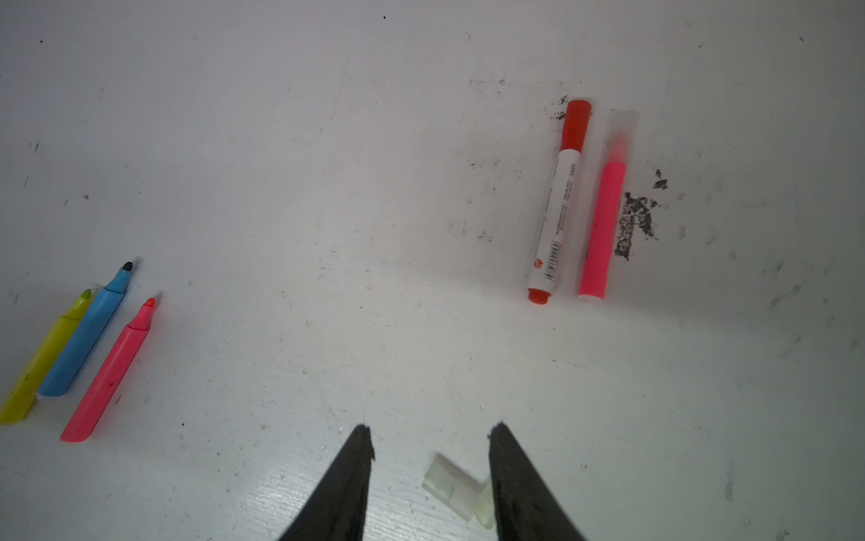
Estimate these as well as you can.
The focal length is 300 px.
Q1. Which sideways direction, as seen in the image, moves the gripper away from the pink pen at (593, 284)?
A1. Left.

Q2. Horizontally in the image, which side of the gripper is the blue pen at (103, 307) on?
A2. Left.

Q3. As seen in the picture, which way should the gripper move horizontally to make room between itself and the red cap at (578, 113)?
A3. Left.

